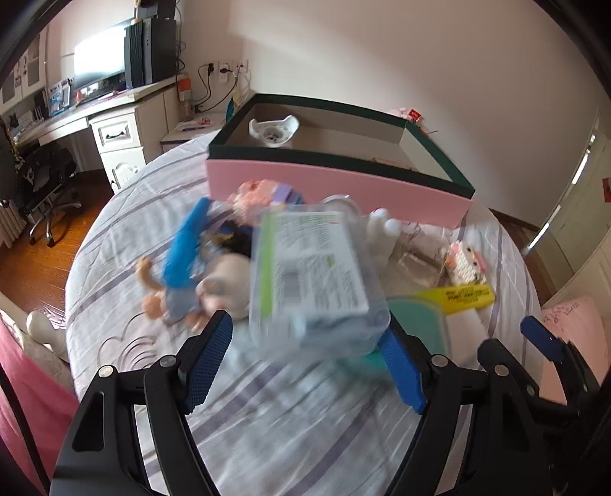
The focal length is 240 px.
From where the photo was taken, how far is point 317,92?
1.11 metres

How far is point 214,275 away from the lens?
0.12 metres

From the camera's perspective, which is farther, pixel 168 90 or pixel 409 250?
pixel 168 90

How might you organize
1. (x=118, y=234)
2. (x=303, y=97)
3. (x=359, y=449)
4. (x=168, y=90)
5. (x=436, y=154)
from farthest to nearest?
(x=168, y=90) → (x=303, y=97) → (x=436, y=154) → (x=118, y=234) → (x=359, y=449)

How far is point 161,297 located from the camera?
4.66 inches

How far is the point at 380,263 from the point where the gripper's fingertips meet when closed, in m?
0.07

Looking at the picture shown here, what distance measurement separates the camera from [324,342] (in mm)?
95

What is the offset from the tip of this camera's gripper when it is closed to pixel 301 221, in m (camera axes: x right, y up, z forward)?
(0.001, 0.052, 0.001)

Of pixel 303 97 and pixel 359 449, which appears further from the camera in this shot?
pixel 303 97

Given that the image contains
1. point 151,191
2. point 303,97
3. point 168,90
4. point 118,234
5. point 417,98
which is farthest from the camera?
point 417,98

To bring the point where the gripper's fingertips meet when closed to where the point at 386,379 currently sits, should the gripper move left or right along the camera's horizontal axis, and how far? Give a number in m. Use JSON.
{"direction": "right", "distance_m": 0.054}

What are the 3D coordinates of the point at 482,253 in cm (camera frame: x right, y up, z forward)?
(21.3, -0.2, 21.6)

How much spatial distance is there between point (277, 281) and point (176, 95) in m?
1.35

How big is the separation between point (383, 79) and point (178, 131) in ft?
3.83

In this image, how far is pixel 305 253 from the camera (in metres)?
0.11

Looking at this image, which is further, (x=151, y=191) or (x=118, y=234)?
(x=151, y=191)

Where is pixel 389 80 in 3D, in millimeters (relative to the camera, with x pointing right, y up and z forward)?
(519, 996, 1028)

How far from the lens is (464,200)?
20.8cm

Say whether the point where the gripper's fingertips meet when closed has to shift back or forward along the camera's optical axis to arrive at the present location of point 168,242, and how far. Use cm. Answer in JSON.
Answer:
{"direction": "forward", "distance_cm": 4.2}

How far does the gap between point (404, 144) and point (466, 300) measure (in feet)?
1.04

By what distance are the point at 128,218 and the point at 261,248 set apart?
16.3cm

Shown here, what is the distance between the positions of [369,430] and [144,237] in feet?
0.72

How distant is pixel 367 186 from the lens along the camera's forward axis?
204 mm

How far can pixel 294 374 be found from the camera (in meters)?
0.12

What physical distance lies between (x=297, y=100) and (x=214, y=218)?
0.27 metres

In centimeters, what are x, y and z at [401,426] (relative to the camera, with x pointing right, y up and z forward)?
(6.1, -10.5, 10.2)

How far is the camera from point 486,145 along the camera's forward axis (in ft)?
4.09
